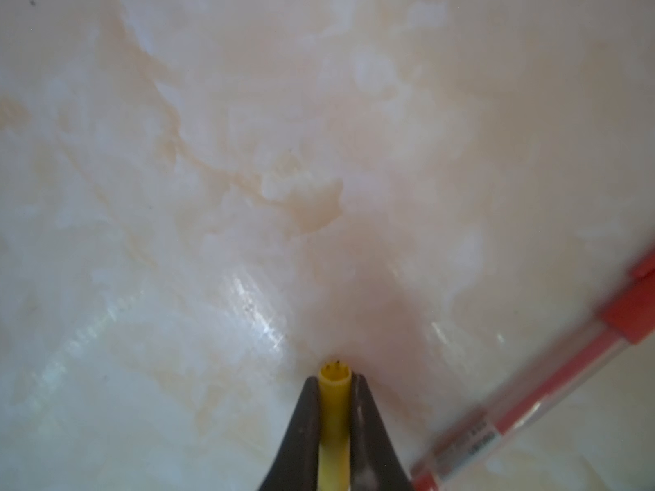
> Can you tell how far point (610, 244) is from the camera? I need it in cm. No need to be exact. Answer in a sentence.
The distance from the camera to point (610, 244) is 9 centimetres.
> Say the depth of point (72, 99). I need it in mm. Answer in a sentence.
The camera sees point (72, 99) at a depth of 96 millimetres.
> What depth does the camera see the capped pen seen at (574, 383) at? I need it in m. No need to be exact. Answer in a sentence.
The capped pen seen at (574, 383) sits 0.10 metres from the camera.
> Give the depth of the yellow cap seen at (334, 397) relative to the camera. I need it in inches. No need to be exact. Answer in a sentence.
The estimated depth of the yellow cap seen at (334, 397) from the camera is 3 inches.
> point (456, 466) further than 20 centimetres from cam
no
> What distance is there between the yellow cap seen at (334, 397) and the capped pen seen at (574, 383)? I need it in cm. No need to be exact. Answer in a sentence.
The actual distance between the yellow cap seen at (334, 397) and the capped pen seen at (574, 383) is close to 8 centimetres.
